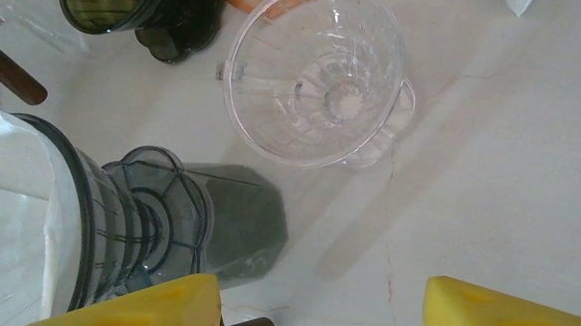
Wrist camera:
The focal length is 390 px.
Input: How far must the arm move sideways so the gripper is aligned with the white paper coffee filter at column 52, row 277?
a) 9.0 centimeters to the right
b) 9.0 centimeters to the left
Output: b
Input: What is the forward (approach-axis) distance from the jaw tips to the white paper coffee filter at column 52, row 277?
a) 0.7 centimeters
b) 2.7 centimeters
c) 1.4 centimeters
Output: b
